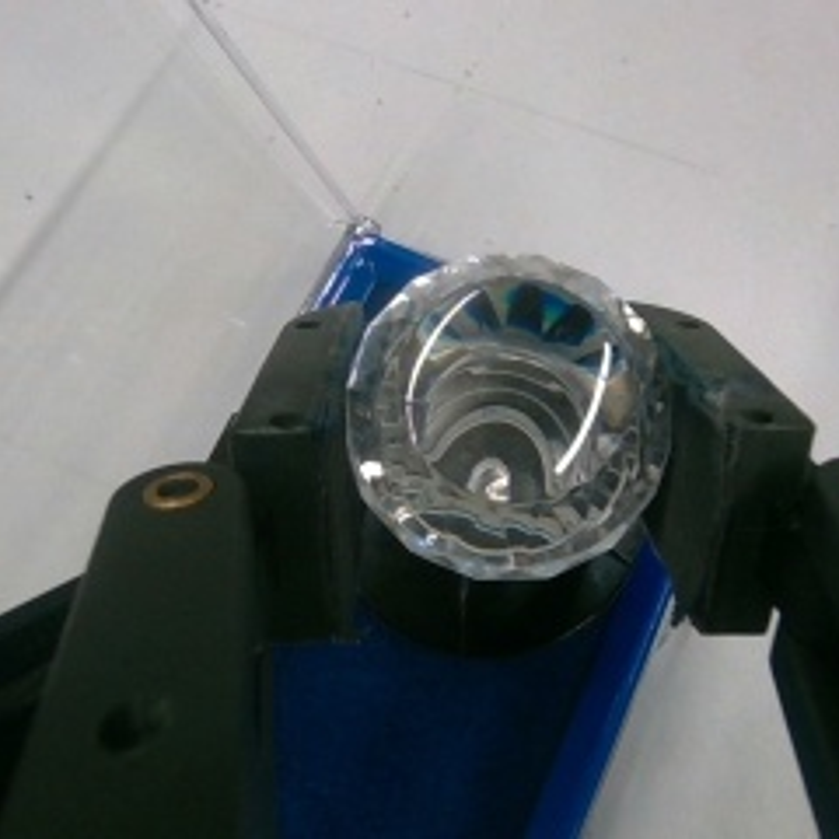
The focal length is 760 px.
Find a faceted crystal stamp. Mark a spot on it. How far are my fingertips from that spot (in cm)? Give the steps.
Where the fingertips would meet: pixel (489, 387), depth ≈ 10.8 cm
Faceted crystal stamp: pixel (508, 410), depth ≈ 9.5 cm
Ahead = object depth - fingertip depth = 9.5 - 10.8 = -1.3 cm
Right of the fingertips ≈ 0.2 cm
Down from the fingertips ≈ 0.3 cm
Total distance = √(ahead² + right² + down²) = √((-1.3)² + 0.2² + 0.3²) = 1.3 cm
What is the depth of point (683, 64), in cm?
18.4
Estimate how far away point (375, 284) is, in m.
0.150
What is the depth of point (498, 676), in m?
0.128
